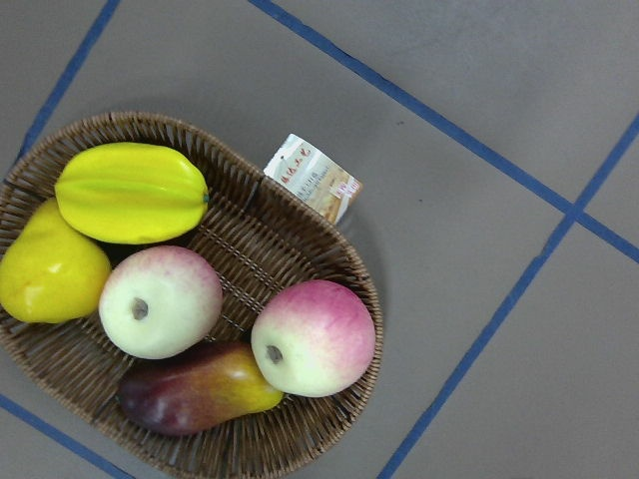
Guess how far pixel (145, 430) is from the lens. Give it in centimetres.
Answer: 35.7
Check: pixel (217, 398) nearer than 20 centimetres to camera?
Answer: No
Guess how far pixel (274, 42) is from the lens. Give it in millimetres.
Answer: 365
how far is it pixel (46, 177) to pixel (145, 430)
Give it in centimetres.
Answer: 20.7
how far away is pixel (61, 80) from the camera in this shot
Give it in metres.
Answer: 0.370
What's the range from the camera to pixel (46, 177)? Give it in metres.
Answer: 0.344
